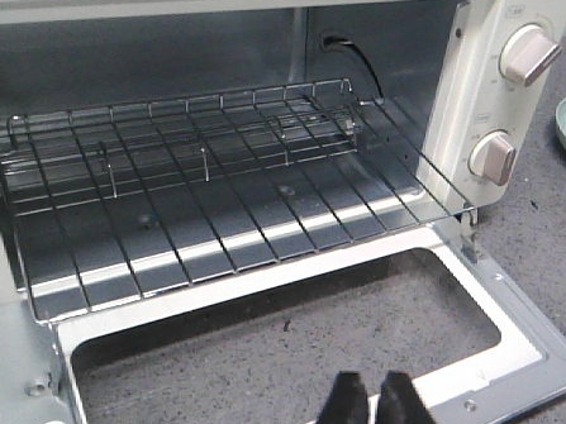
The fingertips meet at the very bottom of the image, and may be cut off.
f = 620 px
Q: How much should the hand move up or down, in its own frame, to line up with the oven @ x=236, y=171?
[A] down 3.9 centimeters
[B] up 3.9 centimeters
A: [A]
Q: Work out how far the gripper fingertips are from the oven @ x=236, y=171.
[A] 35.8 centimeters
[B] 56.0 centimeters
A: [A]
